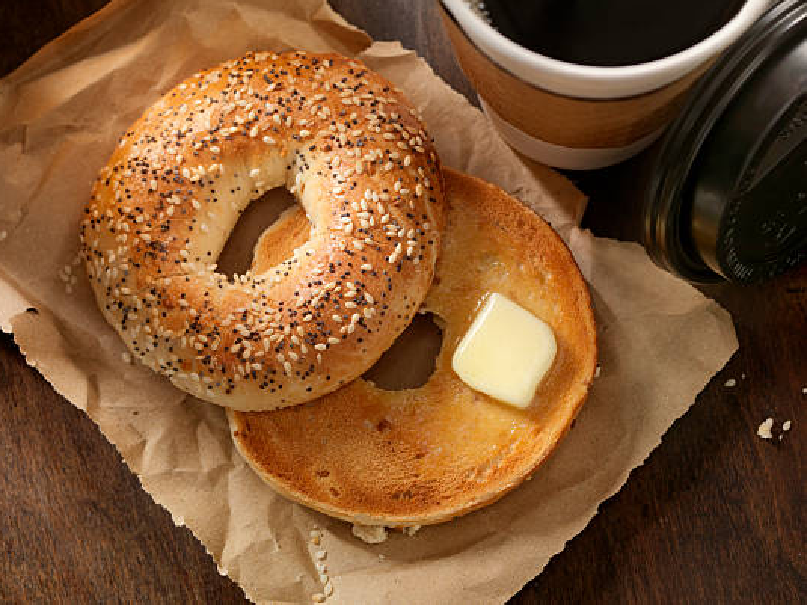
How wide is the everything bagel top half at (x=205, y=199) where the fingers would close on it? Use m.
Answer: It measures about 0.103 meters.
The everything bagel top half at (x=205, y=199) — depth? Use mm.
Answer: 427 millimeters, roughly.
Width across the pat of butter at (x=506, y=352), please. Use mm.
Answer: 28 millimeters
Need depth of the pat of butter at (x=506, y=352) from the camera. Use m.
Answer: About 0.420 meters.
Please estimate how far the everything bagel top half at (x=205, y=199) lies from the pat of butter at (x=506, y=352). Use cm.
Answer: Close to 9.3 centimeters.
